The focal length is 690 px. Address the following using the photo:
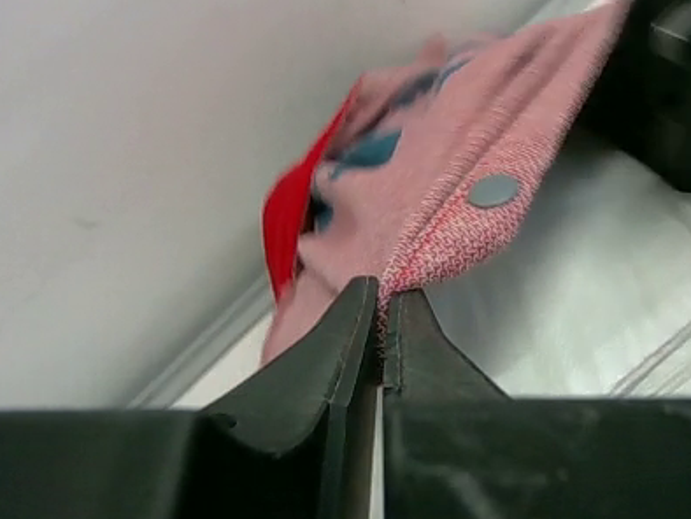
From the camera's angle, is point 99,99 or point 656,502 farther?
point 99,99

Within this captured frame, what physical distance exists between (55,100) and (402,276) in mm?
513

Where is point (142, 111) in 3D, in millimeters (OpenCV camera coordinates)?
(-178, -133, 619)

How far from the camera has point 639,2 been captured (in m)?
0.185

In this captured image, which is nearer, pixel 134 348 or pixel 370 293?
pixel 370 293

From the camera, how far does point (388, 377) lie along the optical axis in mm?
93

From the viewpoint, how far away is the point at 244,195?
74.8 cm

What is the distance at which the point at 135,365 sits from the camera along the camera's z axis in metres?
0.810

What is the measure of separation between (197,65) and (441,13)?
286 millimetres

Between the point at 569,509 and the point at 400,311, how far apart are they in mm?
89

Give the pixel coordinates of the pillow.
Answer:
(669, 295)

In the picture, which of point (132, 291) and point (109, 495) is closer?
point (109, 495)

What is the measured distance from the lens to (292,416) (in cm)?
7.8

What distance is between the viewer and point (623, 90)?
0.218 metres

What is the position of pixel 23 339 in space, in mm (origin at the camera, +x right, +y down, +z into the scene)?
(-310, 75, 701)

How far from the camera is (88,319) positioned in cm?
73.1

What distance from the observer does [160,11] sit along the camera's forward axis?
22.46 inches

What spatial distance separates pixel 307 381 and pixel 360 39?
0.661 m
